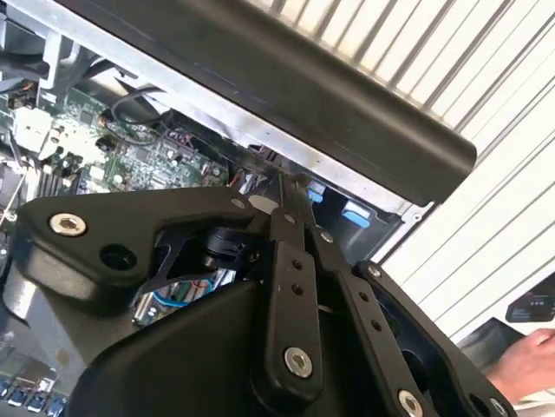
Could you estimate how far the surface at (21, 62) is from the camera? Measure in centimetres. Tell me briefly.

From the viewpoint of this photo, the surface at (21, 62) is 23.1 centimetres away.

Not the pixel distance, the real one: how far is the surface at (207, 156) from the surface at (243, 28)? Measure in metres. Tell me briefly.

distance from the surface at (207, 156) to the surface at (243, 28) is roughly 0.200 metres

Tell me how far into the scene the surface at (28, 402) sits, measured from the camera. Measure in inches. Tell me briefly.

Relative to the camera, the surface at (28, 402) sits at a depth of 14.1 inches.

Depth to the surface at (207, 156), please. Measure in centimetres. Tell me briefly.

From where the picture was taken, the surface at (207, 156) is about 33.4 centimetres away.

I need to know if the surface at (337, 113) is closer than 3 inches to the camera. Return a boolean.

false

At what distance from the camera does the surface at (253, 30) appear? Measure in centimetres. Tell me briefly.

The depth of the surface at (253, 30) is 14.4 centimetres.

